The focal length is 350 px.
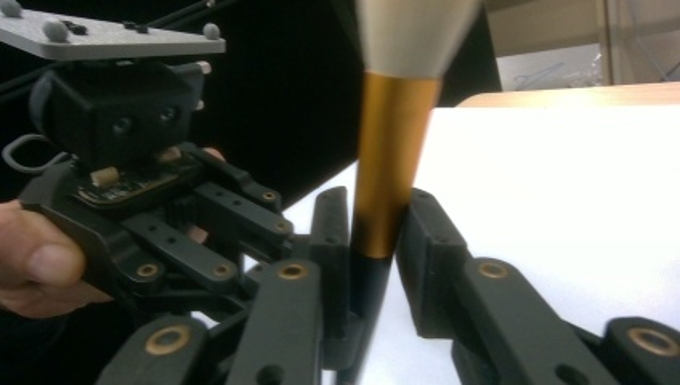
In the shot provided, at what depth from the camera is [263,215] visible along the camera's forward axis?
144mm

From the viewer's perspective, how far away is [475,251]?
0.276m

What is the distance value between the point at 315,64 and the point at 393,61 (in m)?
1.125

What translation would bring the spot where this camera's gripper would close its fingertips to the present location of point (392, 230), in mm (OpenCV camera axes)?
(5, 3, -20)

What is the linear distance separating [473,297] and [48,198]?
142mm

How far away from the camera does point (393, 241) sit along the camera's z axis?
9.5cm

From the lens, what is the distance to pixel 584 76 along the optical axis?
1.898 meters

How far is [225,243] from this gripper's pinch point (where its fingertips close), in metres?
0.074

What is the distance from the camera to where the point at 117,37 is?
12.9cm

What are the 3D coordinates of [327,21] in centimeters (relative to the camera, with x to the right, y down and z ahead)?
(-3.8, -56.0, 114.0)

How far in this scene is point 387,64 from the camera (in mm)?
73

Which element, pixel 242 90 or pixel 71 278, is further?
pixel 242 90

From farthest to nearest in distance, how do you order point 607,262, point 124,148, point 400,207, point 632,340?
point 607,262 > point 124,148 > point 400,207 > point 632,340

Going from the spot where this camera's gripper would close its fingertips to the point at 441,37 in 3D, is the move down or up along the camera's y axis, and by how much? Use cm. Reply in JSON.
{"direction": "up", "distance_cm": 3.8}

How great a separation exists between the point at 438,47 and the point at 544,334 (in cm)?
5.5

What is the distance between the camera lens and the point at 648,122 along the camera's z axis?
0.318 m

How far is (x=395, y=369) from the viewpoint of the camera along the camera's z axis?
0.221 m

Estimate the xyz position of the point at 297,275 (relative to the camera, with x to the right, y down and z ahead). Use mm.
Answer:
(-8, 16, 69)

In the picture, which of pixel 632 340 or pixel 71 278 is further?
pixel 71 278

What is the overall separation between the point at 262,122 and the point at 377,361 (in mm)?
930

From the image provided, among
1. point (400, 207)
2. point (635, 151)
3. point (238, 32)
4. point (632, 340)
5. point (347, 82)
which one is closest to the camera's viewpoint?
point (632, 340)

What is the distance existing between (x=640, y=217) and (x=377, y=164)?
0.252m

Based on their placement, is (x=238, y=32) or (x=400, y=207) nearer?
(x=400, y=207)

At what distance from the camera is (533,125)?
1.317 feet

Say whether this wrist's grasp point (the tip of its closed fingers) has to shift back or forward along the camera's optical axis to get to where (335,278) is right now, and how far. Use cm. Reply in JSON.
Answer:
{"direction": "back", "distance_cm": 3.6}

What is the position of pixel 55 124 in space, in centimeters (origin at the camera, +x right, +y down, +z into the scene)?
(-10.3, -2.5, 12.6)
